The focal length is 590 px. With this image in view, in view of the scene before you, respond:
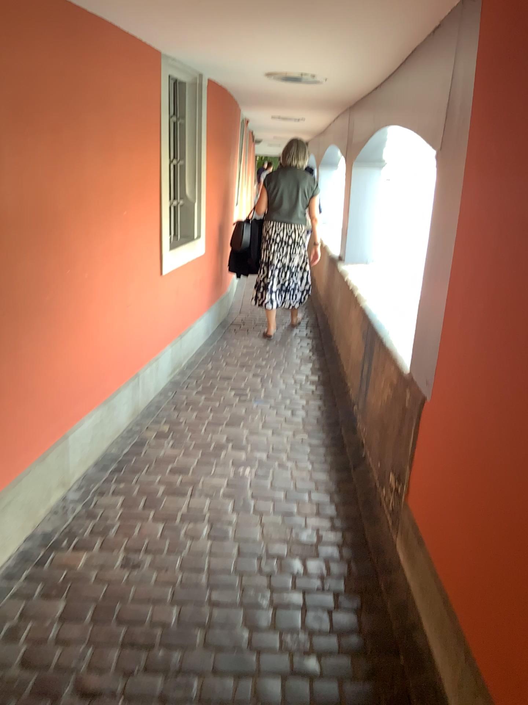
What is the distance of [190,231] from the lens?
14.0ft

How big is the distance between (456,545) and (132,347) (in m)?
2.17

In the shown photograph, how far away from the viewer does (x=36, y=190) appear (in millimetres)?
2123

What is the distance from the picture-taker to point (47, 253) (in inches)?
88.6

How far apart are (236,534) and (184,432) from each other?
0.99 metres

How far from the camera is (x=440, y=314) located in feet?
6.51

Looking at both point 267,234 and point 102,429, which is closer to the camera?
point 102,429

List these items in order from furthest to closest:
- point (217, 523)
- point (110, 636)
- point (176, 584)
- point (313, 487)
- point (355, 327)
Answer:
point (355, 327), point (313, 487), point (217, 523), point (176, 584), point (110, 636)

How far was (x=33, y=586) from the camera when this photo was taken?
202 centimetres

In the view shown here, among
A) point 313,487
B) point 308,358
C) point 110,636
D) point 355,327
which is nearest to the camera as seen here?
point 110,636

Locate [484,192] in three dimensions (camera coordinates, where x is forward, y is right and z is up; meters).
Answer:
(1.59, 0.60, 0.41)

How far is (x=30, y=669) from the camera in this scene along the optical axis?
1702 millimetres

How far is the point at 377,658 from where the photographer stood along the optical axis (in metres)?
1.79

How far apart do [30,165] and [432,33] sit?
1626mm

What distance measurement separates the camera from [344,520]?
2496mm

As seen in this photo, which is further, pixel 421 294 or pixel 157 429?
pixel 157 429

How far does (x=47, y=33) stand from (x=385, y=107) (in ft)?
6.36

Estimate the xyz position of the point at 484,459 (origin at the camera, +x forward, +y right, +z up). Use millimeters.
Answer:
(1525, 574, -299)

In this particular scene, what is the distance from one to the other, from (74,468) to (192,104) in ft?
8.78

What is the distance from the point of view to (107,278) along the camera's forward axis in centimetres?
286

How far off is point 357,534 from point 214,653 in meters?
0.83

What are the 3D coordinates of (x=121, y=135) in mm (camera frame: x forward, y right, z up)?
(2834, -685, 1012)

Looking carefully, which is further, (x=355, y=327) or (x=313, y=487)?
(x=355, y=327)
